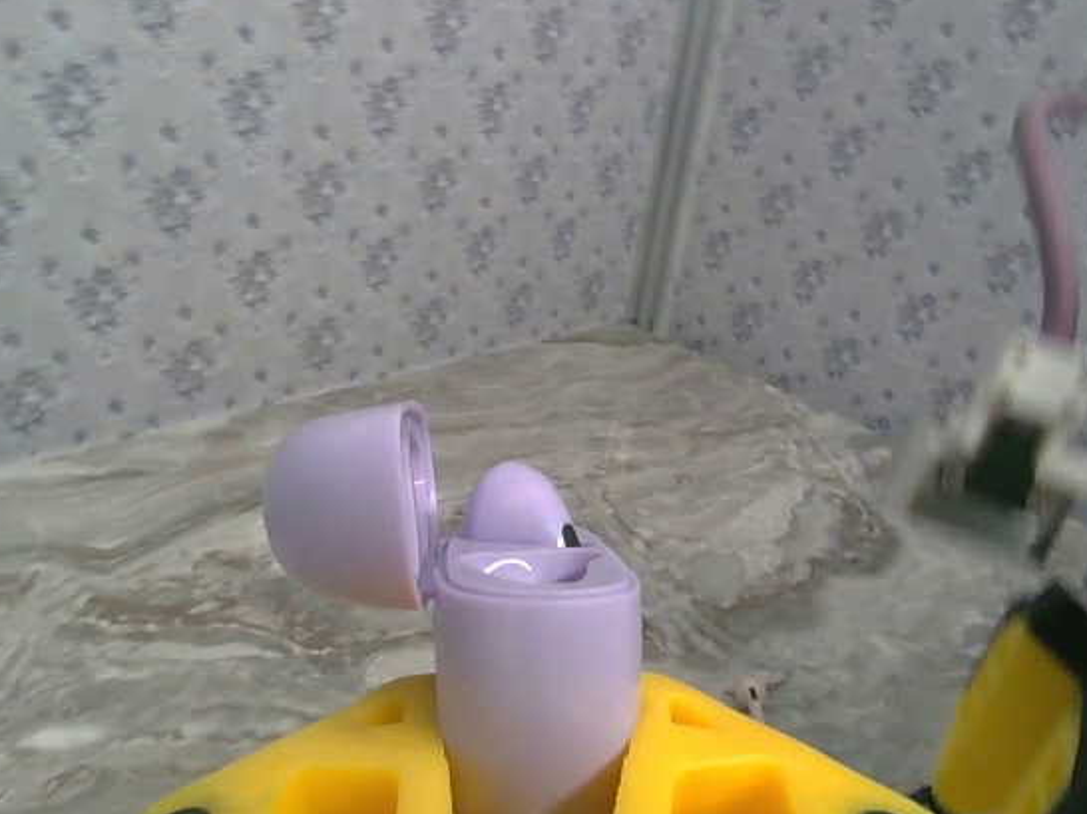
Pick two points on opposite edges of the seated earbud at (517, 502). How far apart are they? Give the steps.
True size ≈ 1.2 cm
Edges: (468, 499), (563, 506)
Apparent size = √((563 − 468)² + (506 − 499)²) = 95 px
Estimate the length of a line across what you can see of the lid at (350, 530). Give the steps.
True size ≈ 1.9 cm
Edges: (350, 412), (350, 600)
Apparent size = 600 − 412 = 188 px
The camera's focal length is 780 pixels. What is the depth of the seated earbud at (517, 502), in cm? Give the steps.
Depth = focal length × true size ÷ apparent size = 780 × 1.2 ÷ 95 = 9.9 cm
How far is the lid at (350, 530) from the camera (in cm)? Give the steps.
Depth = focal length × true size ÷ apparent size = 780 × 1.9 ÷ 188 = 7.9 cm
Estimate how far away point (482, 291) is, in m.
0.787
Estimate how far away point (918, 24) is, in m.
0.678
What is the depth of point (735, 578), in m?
0.504
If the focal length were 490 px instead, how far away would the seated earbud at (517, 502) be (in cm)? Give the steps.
Depth = focal length × true size ÷ apparent size = 490 × 1.2 ÷ 95 = 6.2 cm
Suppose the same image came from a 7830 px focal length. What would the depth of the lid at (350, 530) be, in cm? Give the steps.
Depth = focal length × true size ÷ apparent size = 7830 × 1.9 ÷ 188 = 79.1 cm
